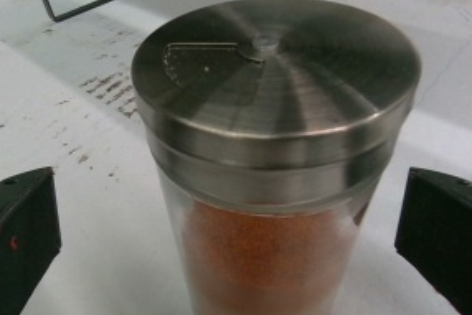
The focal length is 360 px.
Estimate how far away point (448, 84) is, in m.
0.211
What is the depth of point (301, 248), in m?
0.067
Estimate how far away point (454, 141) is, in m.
0.178
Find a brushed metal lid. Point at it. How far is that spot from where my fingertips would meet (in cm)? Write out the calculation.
Where the fingertips would meet: pixel (220, 180), depth ≈ 11.2 cm
Brushed metal lid: pixel (274, 78), depth ≈ 5.6 cm
Ahead = object depth - fingertip depth = 5.6 - 11.2 = -5.6 cm
Right of the fingertips ≈ 0.4 cm
Down from the fingertips ≈ -1.9 cm
Total distance = √(ahead² + right² + down²) = √((-5.6)² + 0.4² + (-1.9)²) = 5.9 cm
